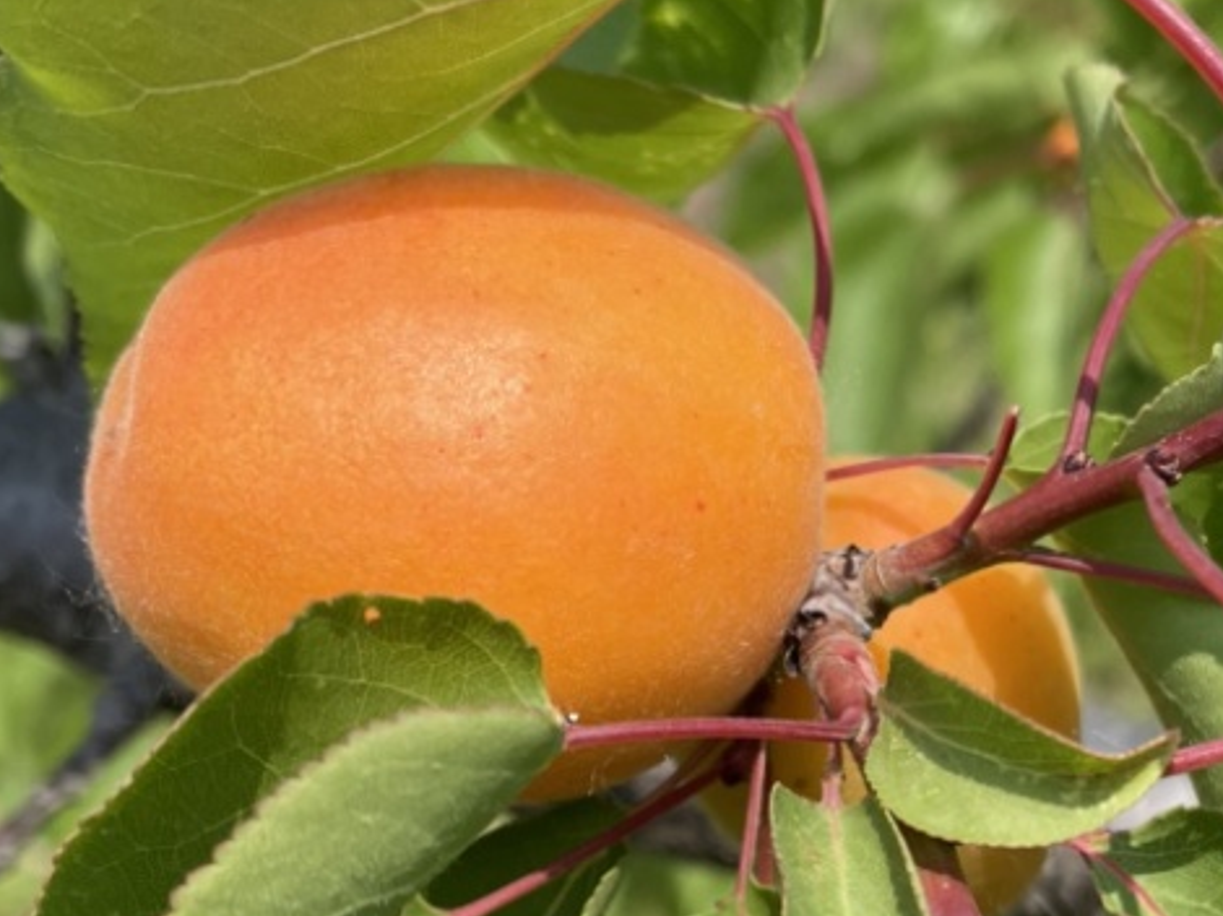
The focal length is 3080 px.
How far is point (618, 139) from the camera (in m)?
0.265
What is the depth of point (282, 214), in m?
0.222
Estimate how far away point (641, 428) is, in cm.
21.7
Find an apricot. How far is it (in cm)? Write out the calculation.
Location: (472, 441)
Edges: (105, 396), (820, 480)
Span in the image = √((820 - 105)² + (480 - 396)²) = 720 px
Real span ≈ 5.1 cm
Depth = focal length · real span / span in the image = 3080 · 5.1 / 720 = 21.8 cm
